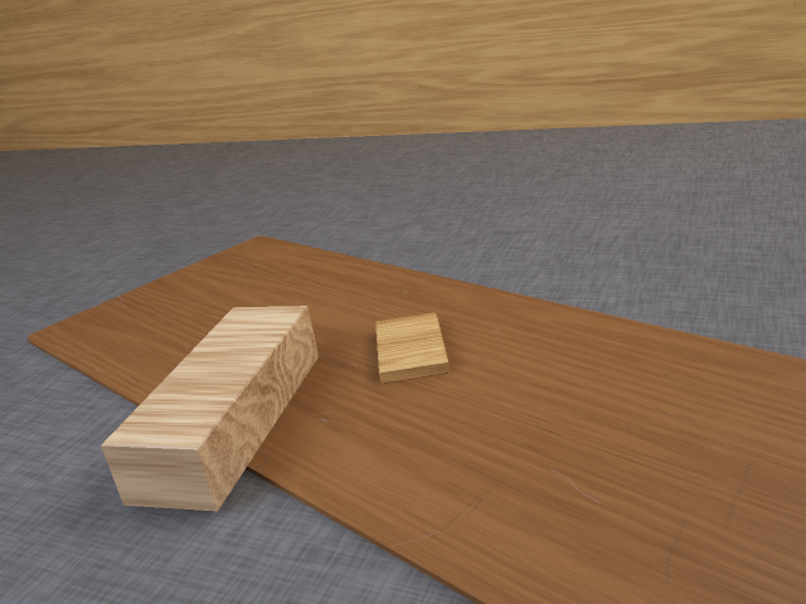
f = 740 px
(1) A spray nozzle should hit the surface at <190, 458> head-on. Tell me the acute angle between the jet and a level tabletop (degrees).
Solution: 0
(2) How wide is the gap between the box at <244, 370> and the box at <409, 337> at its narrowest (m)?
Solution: 0.035
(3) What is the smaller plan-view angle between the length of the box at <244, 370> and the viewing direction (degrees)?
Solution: 17
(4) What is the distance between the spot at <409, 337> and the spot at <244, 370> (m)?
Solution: 0.103
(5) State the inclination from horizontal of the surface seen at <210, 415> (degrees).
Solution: 1
